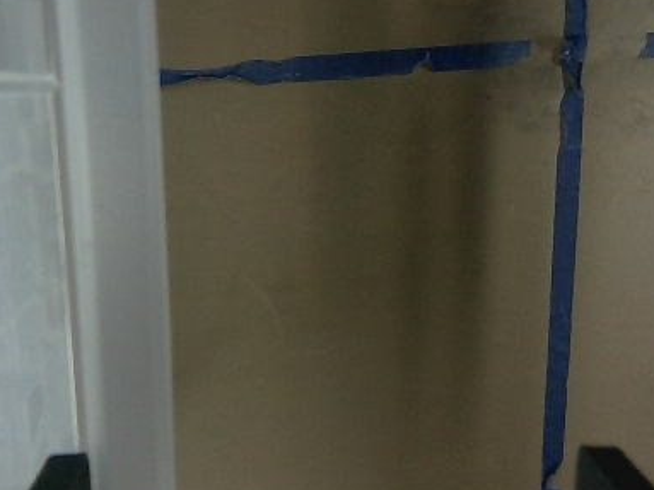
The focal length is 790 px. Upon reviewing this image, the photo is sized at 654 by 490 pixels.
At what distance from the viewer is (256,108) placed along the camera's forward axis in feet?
1.01

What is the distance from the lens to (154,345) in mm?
200

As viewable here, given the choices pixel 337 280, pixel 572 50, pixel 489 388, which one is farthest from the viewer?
pixel 489 388

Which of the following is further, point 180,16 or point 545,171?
point 545,171

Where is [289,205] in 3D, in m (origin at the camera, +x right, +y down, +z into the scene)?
(-0.015, -0.016, 0.323)

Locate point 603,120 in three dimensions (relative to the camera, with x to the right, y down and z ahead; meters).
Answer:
(0.112, -0.051, 0.326)

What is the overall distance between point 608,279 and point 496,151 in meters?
0.08

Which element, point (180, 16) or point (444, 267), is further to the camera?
point (444, 267)

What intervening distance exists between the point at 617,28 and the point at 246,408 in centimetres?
22.1

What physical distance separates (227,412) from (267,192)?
102mm

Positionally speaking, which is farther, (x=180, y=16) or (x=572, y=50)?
(x=572, y=50)

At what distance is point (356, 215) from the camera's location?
0.33 meters

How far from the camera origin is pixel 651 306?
0.36 meters

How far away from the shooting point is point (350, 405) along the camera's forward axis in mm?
359

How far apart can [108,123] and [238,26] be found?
4.79 inches

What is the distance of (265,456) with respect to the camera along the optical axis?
1.189 feet

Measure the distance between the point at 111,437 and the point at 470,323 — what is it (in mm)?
197

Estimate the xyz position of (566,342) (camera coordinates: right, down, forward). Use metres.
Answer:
(0.105, 0.042, 0.360)

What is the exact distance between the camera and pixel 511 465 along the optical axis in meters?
0.38

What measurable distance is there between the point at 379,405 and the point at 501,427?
58 millimetres

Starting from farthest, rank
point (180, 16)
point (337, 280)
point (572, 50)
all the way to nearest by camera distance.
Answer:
point (337, 280), point (572, 50), point (180, 16)

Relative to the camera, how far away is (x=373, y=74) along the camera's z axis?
0.31 metres

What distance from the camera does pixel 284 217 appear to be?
0.32 m
